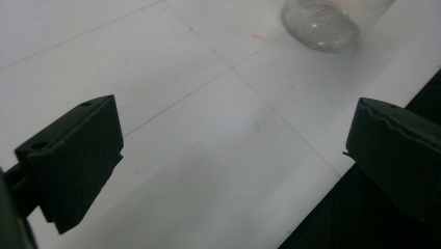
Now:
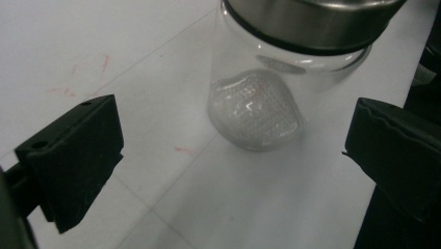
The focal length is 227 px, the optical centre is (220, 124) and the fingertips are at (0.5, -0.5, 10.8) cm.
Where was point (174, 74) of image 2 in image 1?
out of view
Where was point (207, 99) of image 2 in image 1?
[281, 8]
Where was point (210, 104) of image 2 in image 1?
[283, 13]
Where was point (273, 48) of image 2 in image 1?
out of view
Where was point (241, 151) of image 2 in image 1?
[305, 48]
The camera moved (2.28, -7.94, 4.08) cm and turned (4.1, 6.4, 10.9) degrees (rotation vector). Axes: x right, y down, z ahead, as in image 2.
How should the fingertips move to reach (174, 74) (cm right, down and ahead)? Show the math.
Same point in image 1: out of view, so can't triangulate
Depth by eye ~ 18.7 cm
Right of the camera = (x - centre x) * depth / focal length = (174 - 220) * 18.7 / 227 = -3.8 cm
Down from the camera = (y - centre y) * depth / focal length = (74 - 124) * 18.7 / 227 = -4.1 cm
From the fingertips = (right, down, depth) - fingertips = (-3.8, -4.1, 18.7) - (0.5, -0.5, 10.8) = (-4.3, -3.6, 7.9) cm
Between the fingers? no
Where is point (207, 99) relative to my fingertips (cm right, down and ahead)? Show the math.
Same point in image 1: (281, 8)
Lens distortion: small
Without the rotation = (281, 8) rotated by (-4.1, -6.4, -10.9) degrees = (233, 23)
Parallax in y = 23 - 99 = -76 px
Pixels from centre = 23 - 124 = -101 px
Depth = (focal length * move down - pixels from centre * move ahead) / parallax = (227 * (-7.94) - (-101) * 4.08) / (-76) = (-1802.38 - (-412.08)) / (-76) = -1390.3 / (-76) = 18.3 cm
Right of the camera = (x - centre x) * depth / focal length = (207 - 220) * 18.3 / 227 = -1.0 cm
Down from the camera = (y - centre y) * depth / focal length = (99 - 124) * 18.3 / 227 = -2.0 cm
From the fingertips = (right, down, depth) - fingertips = (-1.0, -2.0, 18.3) - (0.5, -0.5, 10.8) = (-1.5, -1.5, 7.5) cm
Between the fingers? no
